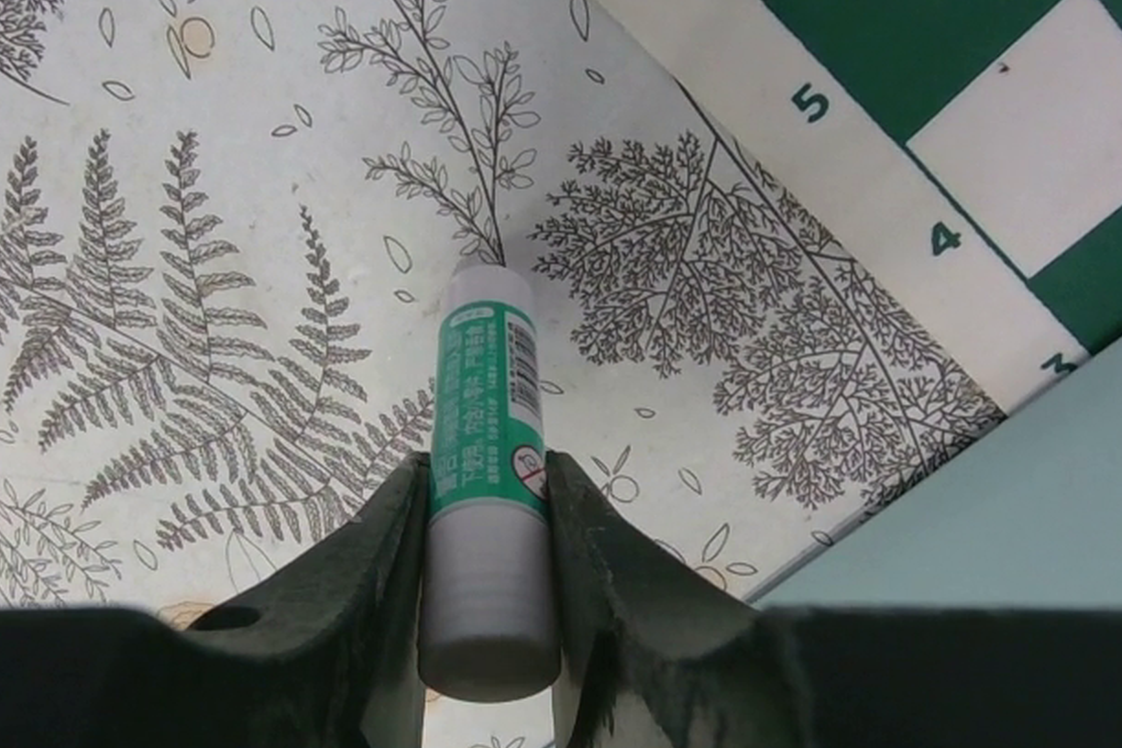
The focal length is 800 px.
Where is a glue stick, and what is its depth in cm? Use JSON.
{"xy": [488, 640], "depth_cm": 10.1}
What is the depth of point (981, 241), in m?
0.15
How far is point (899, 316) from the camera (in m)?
0.16
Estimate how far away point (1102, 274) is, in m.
0.15
